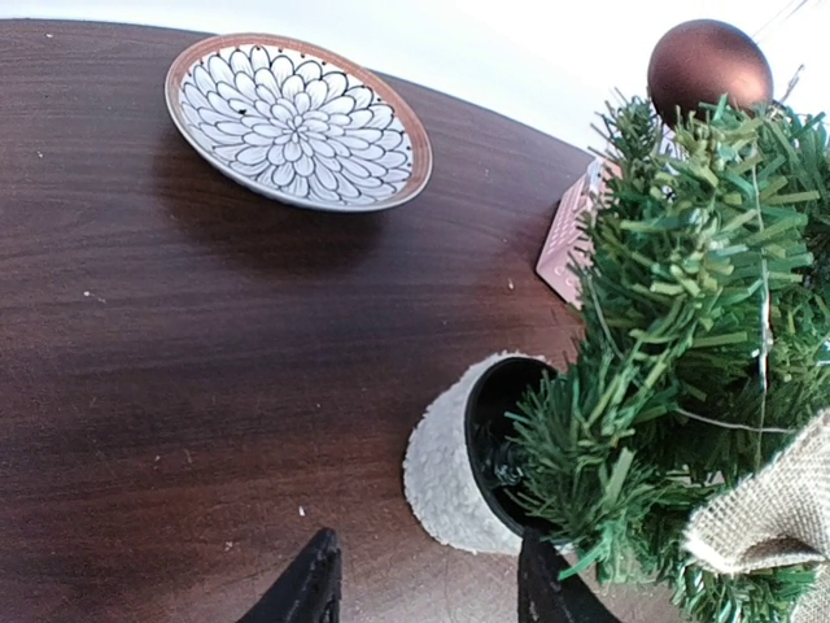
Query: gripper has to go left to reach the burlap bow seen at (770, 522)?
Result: Nope
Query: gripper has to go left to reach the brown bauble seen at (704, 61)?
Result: Nope
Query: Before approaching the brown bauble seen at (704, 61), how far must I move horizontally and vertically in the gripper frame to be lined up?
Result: 8.8 cm right, 12.1 cm up
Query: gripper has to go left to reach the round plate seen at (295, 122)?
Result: Yep
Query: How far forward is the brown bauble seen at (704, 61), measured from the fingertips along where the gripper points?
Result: 6.7 cm
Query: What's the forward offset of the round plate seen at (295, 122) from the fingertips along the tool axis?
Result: 27.4 cm
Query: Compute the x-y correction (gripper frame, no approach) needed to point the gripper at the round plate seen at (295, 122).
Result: 10.5 cm left, 10.4 cm up
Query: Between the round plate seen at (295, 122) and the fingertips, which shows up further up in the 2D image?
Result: The round plate seen at (295, 122)
